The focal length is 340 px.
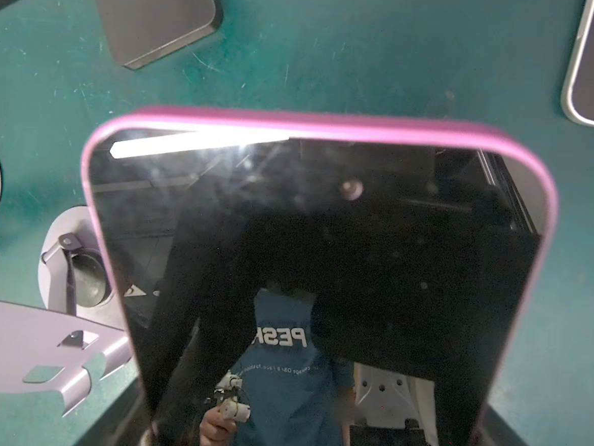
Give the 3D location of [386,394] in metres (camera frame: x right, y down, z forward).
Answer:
(0.018, 0.032, 0.073)

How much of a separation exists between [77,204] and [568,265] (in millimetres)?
278

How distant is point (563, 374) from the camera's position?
17.1cm

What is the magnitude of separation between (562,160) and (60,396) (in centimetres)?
33.0

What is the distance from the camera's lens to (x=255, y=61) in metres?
0.181

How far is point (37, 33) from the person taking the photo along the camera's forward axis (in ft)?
0.689

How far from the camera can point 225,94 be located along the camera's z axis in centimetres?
18.8

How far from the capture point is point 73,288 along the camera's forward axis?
203 mm

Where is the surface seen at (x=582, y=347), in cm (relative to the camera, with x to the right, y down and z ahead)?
(13.5, 5.4, 16.7)

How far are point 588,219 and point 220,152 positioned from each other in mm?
181

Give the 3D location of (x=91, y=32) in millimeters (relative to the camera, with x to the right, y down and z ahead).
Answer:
(-127, -111, 201)

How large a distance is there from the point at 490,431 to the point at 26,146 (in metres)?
0.280

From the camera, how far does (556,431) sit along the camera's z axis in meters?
0.176

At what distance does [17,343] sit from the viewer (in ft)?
0.538

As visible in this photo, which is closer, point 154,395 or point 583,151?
point 154,395

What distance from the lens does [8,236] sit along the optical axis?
9.38 inches

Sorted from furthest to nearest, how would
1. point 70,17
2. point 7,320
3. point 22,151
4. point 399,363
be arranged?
point 22,151 → point 70,17 → point 7,320 → point 399,363

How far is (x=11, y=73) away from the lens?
0.219 metres

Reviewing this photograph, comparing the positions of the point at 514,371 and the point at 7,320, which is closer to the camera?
the point at 7,320

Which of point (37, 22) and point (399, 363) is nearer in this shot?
point (399, 363)

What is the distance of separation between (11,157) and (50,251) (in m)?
0.073

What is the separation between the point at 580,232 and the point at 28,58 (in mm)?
330

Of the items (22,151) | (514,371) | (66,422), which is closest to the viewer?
(514,371)
